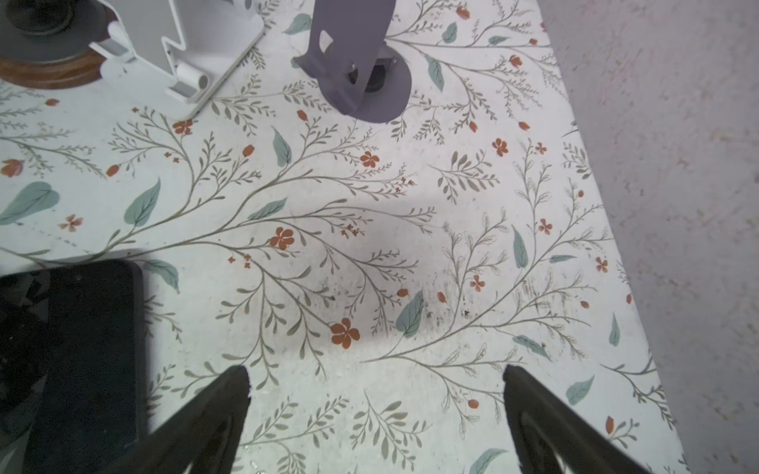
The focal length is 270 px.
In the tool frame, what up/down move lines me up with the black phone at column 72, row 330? 0.026m down.
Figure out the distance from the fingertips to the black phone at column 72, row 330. 0.177m.
